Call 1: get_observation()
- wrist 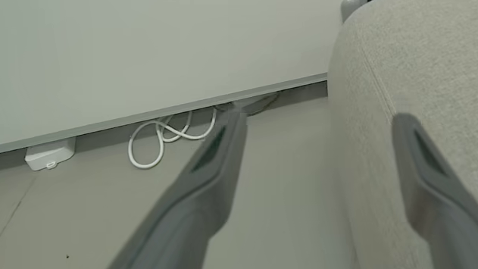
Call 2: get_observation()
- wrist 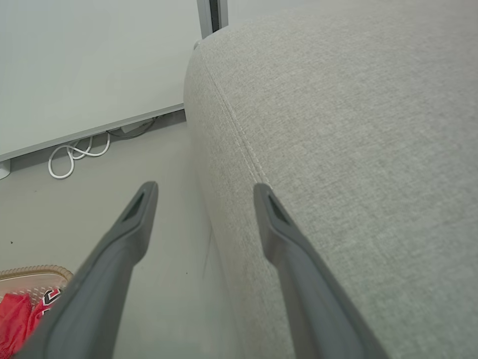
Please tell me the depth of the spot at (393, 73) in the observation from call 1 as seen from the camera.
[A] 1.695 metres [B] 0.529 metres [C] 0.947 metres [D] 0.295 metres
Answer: D
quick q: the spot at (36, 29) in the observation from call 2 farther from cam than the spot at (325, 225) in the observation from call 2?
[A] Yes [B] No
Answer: A
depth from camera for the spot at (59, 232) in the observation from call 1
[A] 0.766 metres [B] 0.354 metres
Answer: A
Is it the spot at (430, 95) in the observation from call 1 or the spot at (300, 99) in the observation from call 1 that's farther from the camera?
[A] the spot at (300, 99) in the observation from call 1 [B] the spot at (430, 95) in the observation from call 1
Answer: A
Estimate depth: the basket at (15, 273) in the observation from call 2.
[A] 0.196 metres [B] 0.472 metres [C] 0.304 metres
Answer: C
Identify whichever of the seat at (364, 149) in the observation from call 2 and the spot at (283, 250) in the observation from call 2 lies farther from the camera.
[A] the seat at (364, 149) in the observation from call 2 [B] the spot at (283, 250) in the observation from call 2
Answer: A
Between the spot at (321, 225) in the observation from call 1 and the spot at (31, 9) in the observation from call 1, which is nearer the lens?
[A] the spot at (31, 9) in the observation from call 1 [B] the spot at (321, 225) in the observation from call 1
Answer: B
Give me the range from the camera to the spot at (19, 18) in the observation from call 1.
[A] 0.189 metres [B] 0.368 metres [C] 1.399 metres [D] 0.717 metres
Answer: D
